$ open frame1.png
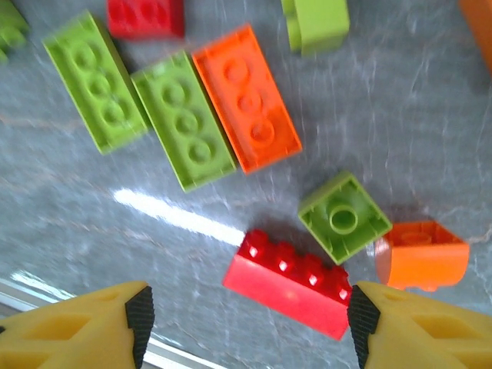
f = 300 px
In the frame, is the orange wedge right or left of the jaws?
Right.
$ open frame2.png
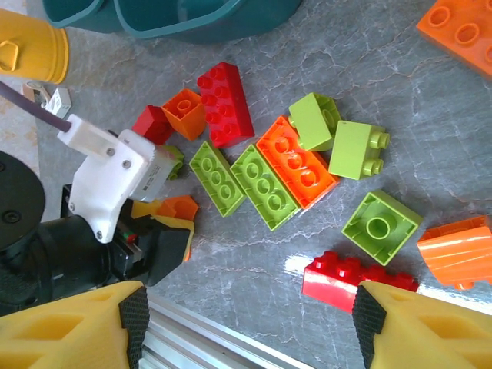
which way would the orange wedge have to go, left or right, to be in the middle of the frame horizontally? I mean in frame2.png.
Left.
